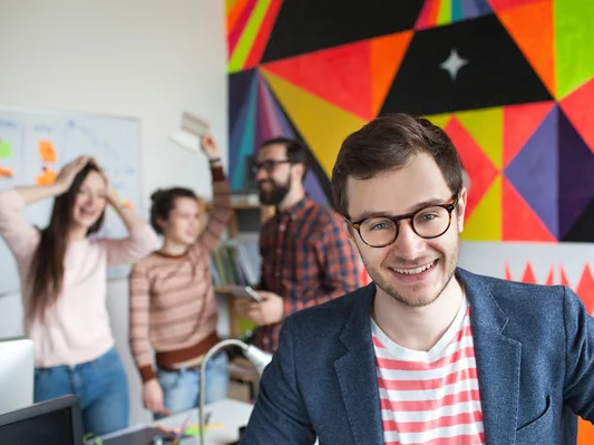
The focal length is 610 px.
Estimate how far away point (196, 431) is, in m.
2.008
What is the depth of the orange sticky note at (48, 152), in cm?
313.9
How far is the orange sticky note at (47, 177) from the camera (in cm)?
312.3
